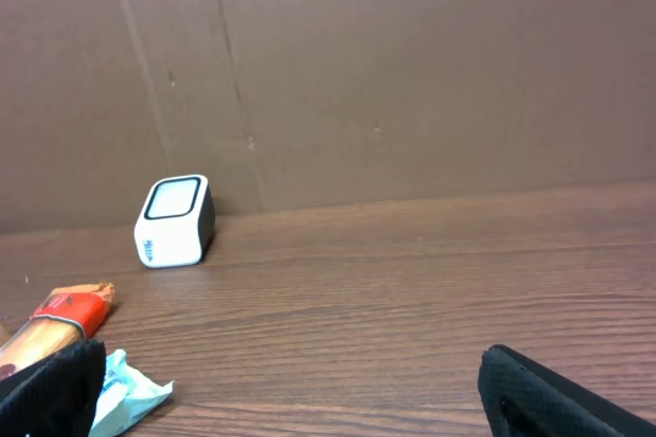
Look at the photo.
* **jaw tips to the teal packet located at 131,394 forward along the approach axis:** 14.5 centimeters
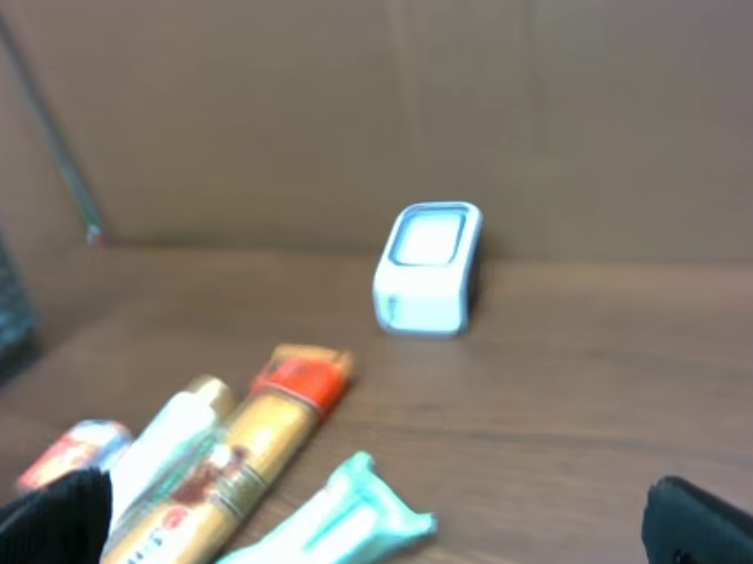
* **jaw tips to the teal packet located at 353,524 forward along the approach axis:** 18.2 centimeters
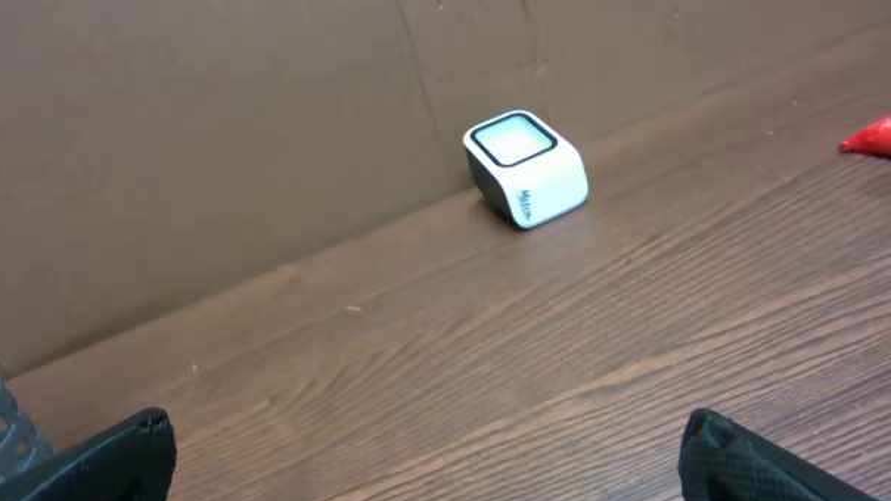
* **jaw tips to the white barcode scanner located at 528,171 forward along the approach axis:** 40.3 centimeters
